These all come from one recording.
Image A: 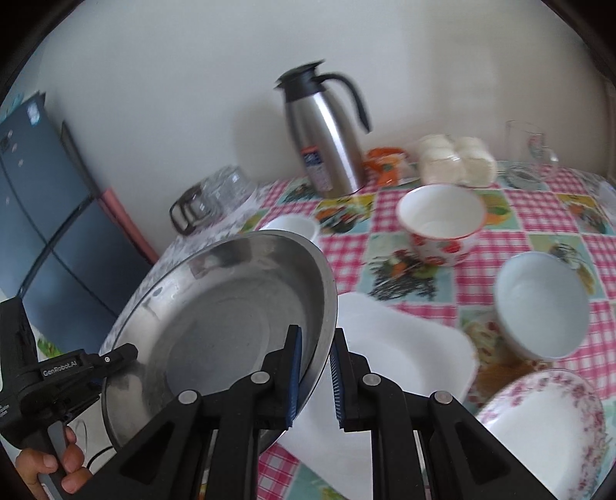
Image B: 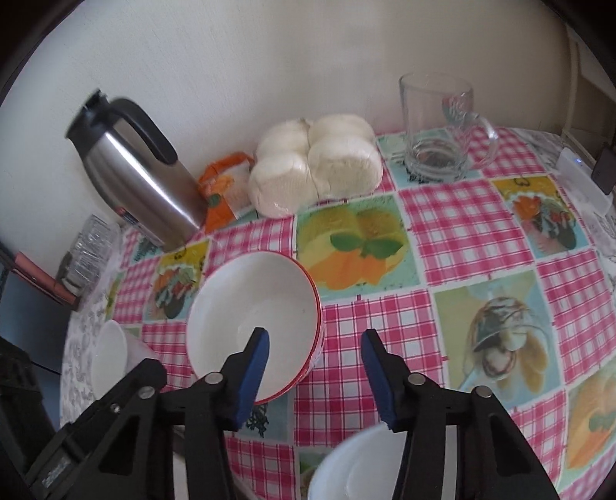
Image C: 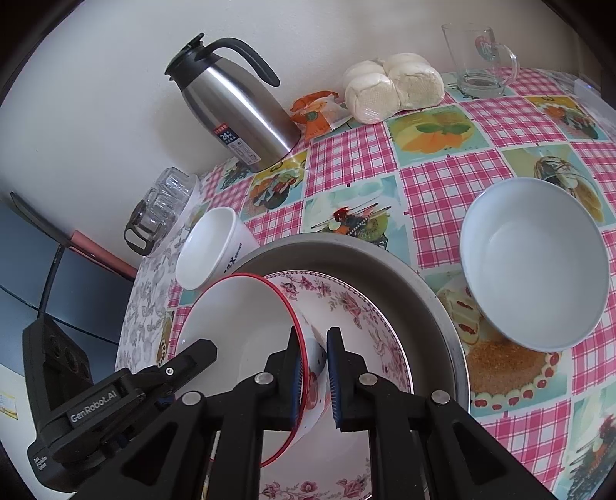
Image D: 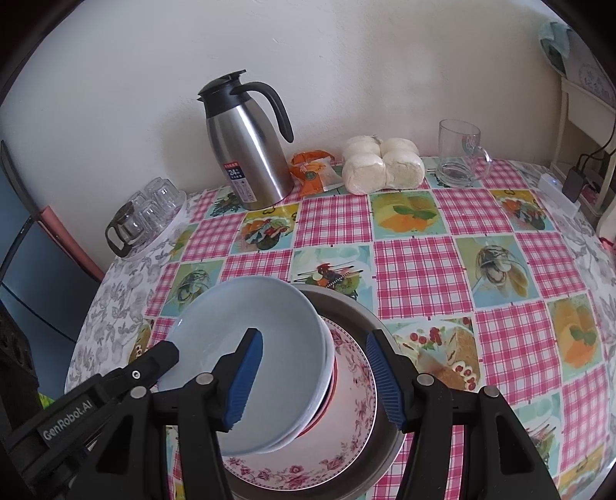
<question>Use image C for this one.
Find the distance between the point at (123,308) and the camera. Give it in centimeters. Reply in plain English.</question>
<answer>It's 110.6 cm away.</answer>
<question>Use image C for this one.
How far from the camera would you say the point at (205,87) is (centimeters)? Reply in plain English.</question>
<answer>That's 25.5 cm.</answer>
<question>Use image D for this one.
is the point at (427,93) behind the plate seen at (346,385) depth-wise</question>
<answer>yes</answer>
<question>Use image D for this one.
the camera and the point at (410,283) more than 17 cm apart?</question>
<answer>yes</answer>
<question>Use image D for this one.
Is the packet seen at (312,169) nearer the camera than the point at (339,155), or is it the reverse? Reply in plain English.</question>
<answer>The packet seen at (312,169) is the nearer one.</answer>
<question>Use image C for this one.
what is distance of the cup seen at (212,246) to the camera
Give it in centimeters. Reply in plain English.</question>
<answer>Its depth is about 31.8 cm.</answer>
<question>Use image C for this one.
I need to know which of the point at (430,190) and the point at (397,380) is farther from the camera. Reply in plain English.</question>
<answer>The point at (430,190) is more distant.</answer>
